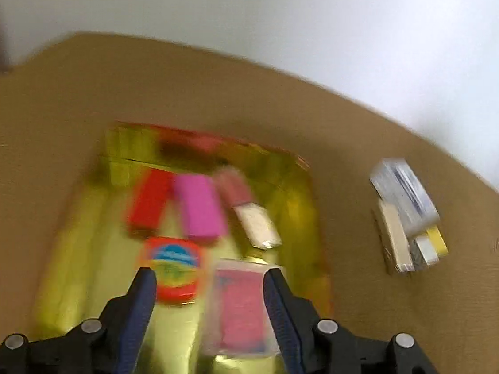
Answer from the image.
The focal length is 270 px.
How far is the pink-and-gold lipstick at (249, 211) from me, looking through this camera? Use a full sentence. The distance from the camera to the pink-and-gold lipstick at (249, 211) is 9.0 in.
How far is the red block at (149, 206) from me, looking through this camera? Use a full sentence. The distance from the camera to the red block at (149, 206) is 9.0 in.
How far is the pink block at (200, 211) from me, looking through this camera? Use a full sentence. The distance from the camera to the pink block at (200, 211) is 9.0 in.
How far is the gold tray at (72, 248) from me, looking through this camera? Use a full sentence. The distance from the camera to the gold tray at (72, 248) is 8.0 in.
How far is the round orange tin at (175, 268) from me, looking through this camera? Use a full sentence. The distance from the camera to the round orange tin at (175, 268) is 7.4 in.
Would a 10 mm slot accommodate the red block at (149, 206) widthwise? No
